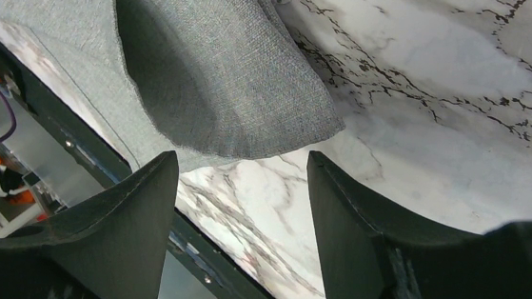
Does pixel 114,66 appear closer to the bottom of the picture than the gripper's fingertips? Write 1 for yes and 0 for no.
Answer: 0
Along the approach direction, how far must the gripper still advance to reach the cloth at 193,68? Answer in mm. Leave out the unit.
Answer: 55
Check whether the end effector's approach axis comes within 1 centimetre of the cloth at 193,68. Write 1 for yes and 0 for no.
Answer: 0
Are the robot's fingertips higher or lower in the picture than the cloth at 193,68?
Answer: lower
